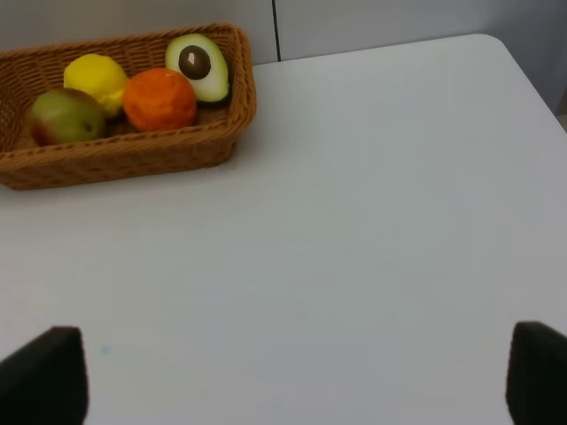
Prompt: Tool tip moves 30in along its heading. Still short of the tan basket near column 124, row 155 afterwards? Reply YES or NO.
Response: NO

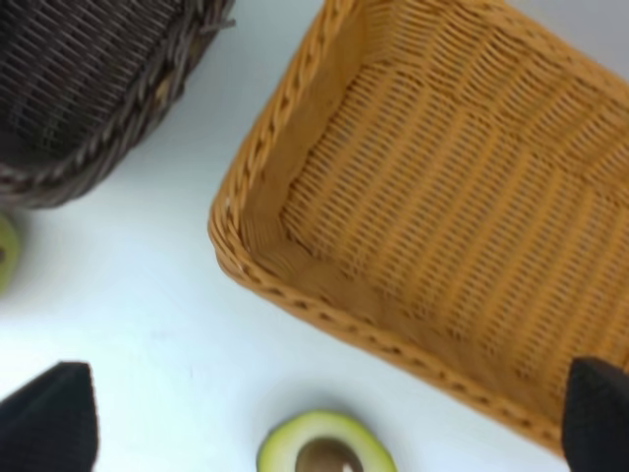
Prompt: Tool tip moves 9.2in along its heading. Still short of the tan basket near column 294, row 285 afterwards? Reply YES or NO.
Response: NO

